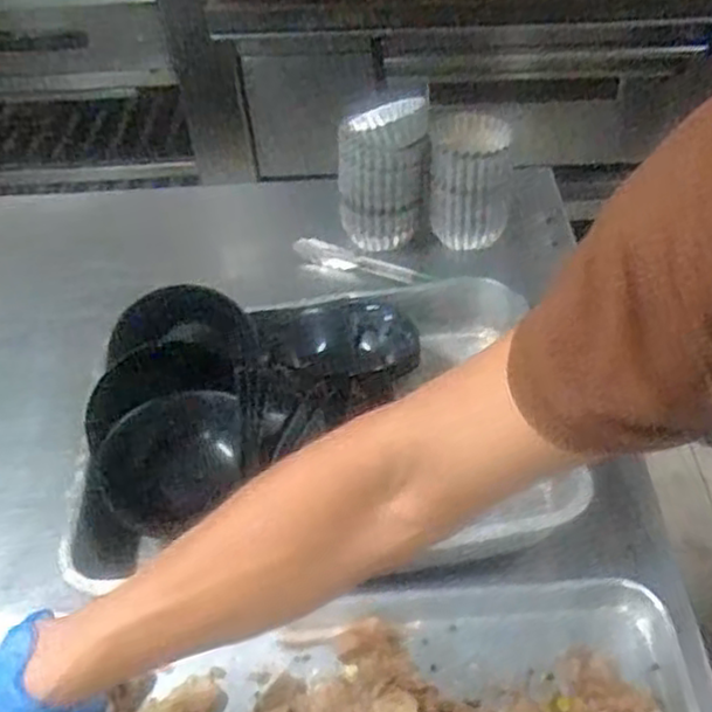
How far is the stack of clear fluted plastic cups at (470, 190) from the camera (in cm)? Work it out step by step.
Edge pixels: (470, 110), (468, 252)
Actual span ≈ 17.5 cm
Apparent span = √((470 - 468)² + (252 - 110)²) = 142 px
Focal length ≈ 830 px
Depth = focal length × actual span / apparent span = 830 × 17.5 / 142 = 102.3 cm
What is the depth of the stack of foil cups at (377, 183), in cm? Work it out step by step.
Edge pixels: (384, 101), (384, 252)
Actual span ≈ 18.4 cm
Apparent span = 252 - 101 = 151 px
Depth = focal length × actual span / apparent span = 830 × 18.4 / 151 = 101.1 cm
